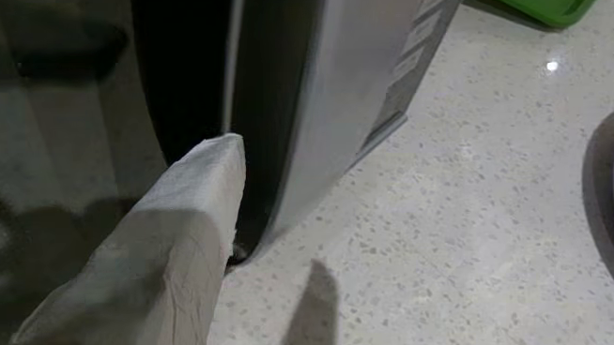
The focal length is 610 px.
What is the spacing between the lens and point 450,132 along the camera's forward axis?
0.332 metres

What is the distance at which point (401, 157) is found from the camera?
1.044 feet

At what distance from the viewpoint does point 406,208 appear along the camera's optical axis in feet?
0.993

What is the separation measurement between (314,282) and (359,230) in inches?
1.39

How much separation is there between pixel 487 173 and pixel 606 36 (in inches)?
6.55

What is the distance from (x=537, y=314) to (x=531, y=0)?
224 millimetres

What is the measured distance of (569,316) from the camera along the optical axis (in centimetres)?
28.6

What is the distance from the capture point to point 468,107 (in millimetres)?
343

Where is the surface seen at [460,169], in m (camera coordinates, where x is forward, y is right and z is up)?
(0.321, 0.083, 0.002)

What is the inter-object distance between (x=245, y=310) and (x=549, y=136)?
0.204 m

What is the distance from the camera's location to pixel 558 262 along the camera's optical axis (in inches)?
11.86

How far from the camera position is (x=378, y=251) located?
28.8 cm

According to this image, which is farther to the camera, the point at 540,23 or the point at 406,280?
the point at 540,23

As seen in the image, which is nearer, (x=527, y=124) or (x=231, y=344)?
(x=231, y=344)

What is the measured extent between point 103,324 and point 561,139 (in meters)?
0.321

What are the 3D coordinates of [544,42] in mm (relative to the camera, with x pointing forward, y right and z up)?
(384, 156, 86)

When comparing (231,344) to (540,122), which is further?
(540,122)

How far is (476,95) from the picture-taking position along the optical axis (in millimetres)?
350

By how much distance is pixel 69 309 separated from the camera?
0.084m

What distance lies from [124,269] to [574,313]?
0.852 feet

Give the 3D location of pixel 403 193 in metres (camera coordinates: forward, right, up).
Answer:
(0.307, 0.050, -0.011)
